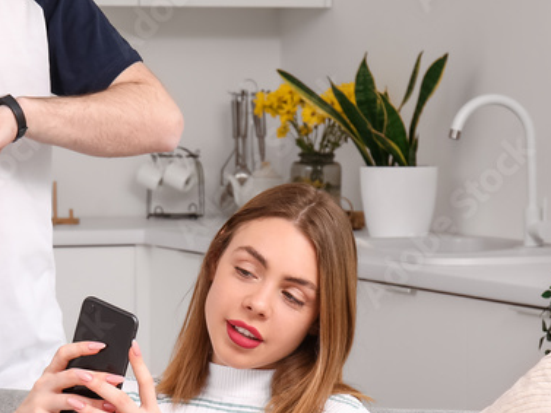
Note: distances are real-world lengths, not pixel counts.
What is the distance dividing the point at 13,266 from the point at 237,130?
2.69 metres

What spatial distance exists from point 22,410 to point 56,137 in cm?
45

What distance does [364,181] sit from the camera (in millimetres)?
3494

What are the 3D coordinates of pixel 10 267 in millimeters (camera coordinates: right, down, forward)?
(-344, 80, 1741)

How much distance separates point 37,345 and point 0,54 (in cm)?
40

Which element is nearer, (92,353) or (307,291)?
(92,353)

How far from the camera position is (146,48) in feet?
14.6

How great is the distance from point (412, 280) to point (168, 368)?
1.27 m

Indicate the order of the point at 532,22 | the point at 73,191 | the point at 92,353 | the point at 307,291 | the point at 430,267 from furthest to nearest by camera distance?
the point at 73,191 → the point at 532,22 → the point at 430,267 → the point at 307,291 → the point at 92,353

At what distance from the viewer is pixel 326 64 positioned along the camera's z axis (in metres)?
4.31

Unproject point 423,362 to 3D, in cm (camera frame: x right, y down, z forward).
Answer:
(30, 32, 285)

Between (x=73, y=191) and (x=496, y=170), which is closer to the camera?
(x=496, y=170)

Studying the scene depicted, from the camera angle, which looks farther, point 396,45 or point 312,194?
point 396,45

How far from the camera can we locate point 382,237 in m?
3.47

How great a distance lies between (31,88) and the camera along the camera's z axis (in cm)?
174

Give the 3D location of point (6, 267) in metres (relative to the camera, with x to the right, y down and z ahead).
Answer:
(-0.35, 0.08, 1.74)

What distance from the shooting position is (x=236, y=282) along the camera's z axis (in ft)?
5.11

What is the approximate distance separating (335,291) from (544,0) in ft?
6.38

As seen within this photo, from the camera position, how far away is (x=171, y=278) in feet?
12.2

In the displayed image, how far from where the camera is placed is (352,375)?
3.14m

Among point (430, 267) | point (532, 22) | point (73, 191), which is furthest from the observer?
point (73, 191)

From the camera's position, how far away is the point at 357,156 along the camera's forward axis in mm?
4201

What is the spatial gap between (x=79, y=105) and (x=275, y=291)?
1.13 feet
